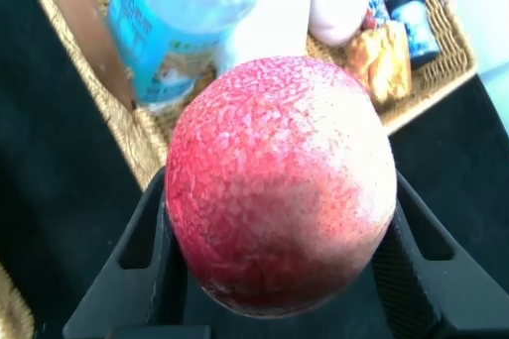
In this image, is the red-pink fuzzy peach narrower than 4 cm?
No

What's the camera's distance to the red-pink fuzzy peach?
I'd say 7.2 cm.

